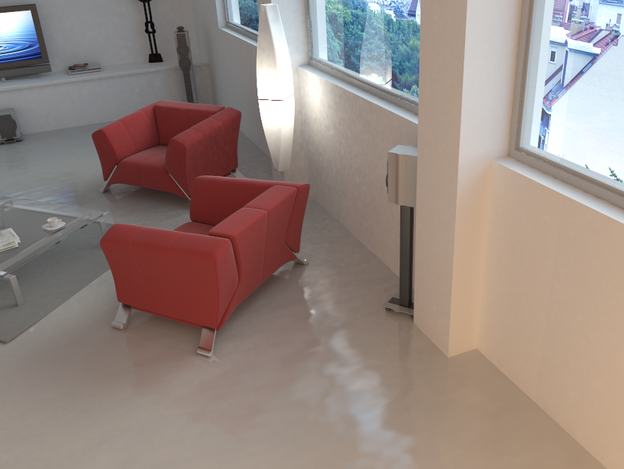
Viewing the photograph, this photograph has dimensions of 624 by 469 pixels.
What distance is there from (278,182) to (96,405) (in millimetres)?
1868

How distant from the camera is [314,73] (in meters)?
5.25

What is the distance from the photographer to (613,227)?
100 inches

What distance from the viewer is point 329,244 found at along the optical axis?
5.06 m

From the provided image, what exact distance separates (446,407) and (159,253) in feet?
6.10

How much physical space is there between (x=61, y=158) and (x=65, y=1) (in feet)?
8.33

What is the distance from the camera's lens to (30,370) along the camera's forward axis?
3.80 meters

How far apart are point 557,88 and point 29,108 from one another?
7.35 m

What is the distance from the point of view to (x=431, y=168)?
3399mm

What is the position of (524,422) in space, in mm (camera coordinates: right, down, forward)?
(1089, 961, 3189)

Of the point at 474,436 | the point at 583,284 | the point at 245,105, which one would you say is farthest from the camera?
the point at 245,105

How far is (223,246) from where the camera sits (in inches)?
141

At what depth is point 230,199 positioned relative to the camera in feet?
14.8

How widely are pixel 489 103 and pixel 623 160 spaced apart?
0.72m

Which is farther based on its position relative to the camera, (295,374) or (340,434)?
(295,374)

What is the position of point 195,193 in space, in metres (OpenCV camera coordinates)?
(-0.87, -0.31, 4.66)

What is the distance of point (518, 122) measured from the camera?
123 inches

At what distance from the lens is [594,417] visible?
2.90 meters

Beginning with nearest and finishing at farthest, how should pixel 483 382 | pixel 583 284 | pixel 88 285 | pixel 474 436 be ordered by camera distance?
pixel 583 284, pixel 474 436, pixel 483 382, pixel 88 285

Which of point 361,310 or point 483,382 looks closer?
point 483,382

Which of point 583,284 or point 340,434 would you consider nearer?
point 583,284

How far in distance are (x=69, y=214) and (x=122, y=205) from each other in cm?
89

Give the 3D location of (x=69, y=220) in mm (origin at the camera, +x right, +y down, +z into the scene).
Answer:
(-1962, -117, 5057)
